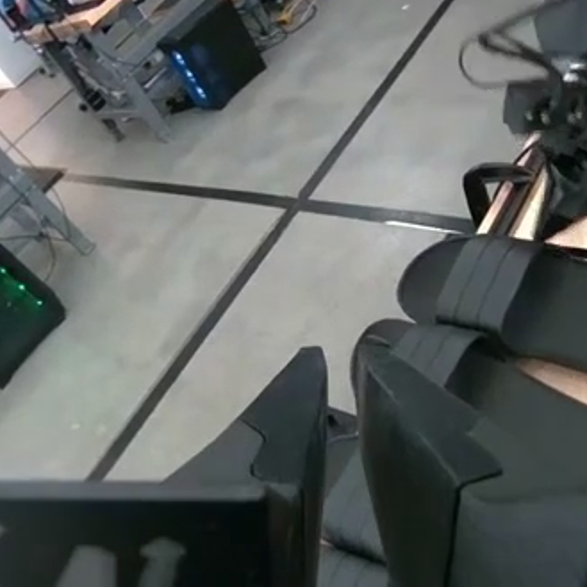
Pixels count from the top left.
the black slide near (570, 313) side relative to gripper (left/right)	right
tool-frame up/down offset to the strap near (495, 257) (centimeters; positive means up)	-10.6
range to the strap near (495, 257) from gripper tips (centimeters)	43.0
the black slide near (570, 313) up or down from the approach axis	down
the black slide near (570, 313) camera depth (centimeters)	47.8
